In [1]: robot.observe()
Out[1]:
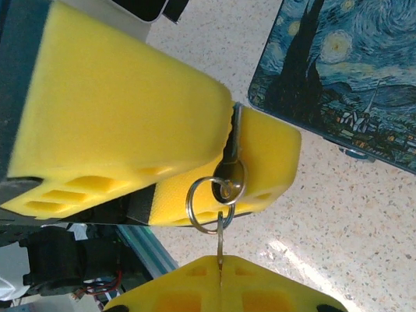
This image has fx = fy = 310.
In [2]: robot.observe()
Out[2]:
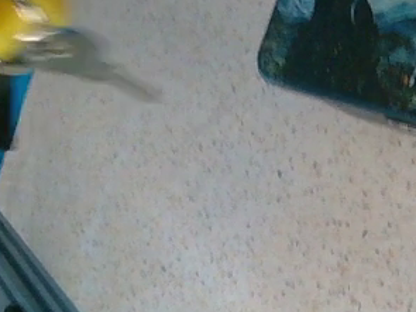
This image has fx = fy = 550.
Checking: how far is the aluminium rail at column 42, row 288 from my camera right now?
Its depth is about 0.528 m.
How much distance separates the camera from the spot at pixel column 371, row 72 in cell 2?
Around 0.225 m.
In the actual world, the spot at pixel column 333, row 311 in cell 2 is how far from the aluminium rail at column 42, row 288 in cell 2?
Looks like 0.325 m.
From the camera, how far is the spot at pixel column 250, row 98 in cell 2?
Somewhere near 0.379 m.
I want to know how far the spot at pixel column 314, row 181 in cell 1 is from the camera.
Estimated at 0.291 m.
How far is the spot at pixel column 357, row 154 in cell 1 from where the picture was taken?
Close to 0.242 m.
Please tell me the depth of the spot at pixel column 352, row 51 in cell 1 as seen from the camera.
0.203 m.
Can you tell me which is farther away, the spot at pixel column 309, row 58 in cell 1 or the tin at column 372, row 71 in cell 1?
The farther one is the spot at pixel column 309, row 58 in cell 1.
